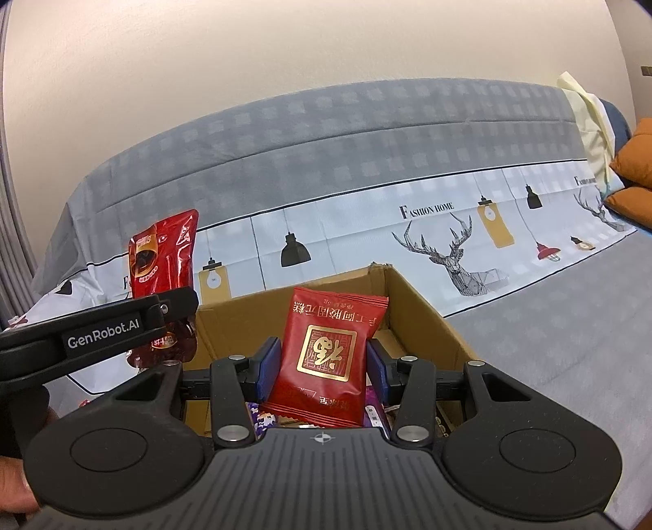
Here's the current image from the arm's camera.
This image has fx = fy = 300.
Operator: If you measured straight from pixel (x=393, y=74) to pixel (x=93, y=261) with a ruler, what would you get? Report lengths in metres. Answer in JSON.
Robot: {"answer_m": 0.923}
Operator: Guess how far pixel (x=93, y=261) is from the lens. Report lengths in metres. Answer in JSON.
Robot: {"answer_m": 0.573}
Operator: in the picture how much farther away pixel (x=518, y=285) is than pixel (x=388, y=387)
Report lengths in metres. Answer in JSON.
Robot: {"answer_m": 0.428}
Operator: Based on this photo, what's the distance between pixel (x=361, y=114) and pixel (x=518, y=285)? Report lengths in metres. Answer in JSON.
Robot: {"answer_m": 0.493}
